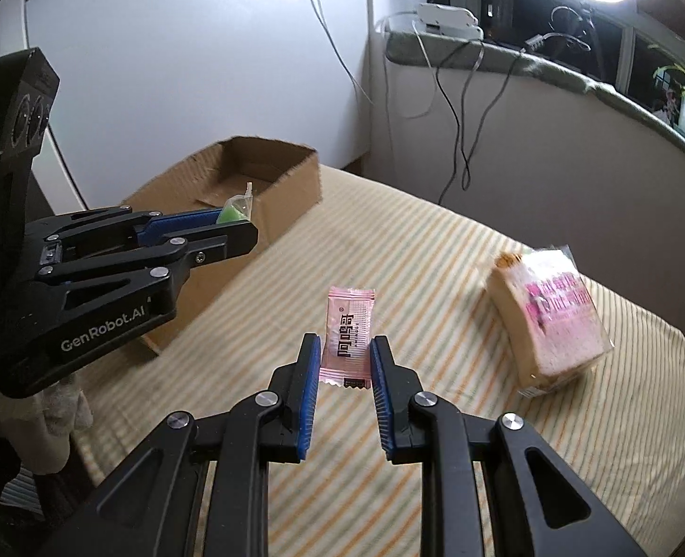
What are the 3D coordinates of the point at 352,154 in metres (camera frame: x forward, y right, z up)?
(0.654, 0.024, 0.298)

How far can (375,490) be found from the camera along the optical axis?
0.461 ft

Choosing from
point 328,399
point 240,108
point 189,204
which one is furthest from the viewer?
point 240,108

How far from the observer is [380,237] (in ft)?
0.935

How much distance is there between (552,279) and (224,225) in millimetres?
228

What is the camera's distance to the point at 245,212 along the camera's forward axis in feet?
0.491

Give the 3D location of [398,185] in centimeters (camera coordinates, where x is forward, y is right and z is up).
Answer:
(70.0, 14.2, 23.5)

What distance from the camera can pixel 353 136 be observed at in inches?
24.50

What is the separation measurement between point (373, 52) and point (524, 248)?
0.533 metres

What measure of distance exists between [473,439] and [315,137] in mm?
579

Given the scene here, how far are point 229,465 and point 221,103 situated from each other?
1.447 ft

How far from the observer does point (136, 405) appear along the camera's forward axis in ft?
0.562

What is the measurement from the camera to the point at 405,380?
8.9 centimetres

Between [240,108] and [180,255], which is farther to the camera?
[240,108]

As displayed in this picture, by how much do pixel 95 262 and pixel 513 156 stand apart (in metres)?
0.619

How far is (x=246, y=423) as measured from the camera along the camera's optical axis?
0.217ft

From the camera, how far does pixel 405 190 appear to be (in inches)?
27.35

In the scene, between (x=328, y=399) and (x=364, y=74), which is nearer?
(x=328, y=399)

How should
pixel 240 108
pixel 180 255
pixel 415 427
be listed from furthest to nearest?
1. pixel 240 108
2. pixel 180 255
3. pixel 415 427

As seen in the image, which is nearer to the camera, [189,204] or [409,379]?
[409,379]

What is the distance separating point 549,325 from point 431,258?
0.417 ft

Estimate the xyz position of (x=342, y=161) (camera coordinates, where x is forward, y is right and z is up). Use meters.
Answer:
(0.641, 0.000, 0.272)

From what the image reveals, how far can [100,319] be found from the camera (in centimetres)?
6.6
